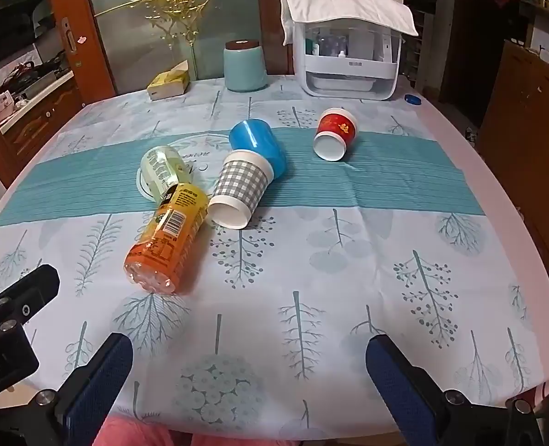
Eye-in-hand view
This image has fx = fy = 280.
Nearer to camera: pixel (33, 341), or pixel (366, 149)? Pretty sure it's pixel (33, 341).
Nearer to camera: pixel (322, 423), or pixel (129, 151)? Pretty sure it's pixel (322, 423).
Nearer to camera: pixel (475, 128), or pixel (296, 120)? Pretty sure it's pixel (296, 120).
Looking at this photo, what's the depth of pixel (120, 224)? The depth is 39.2 cm.
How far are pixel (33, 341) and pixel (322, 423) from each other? About 37.8 cm, straight-line.
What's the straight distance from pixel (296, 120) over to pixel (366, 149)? About 17.1 cm apart.
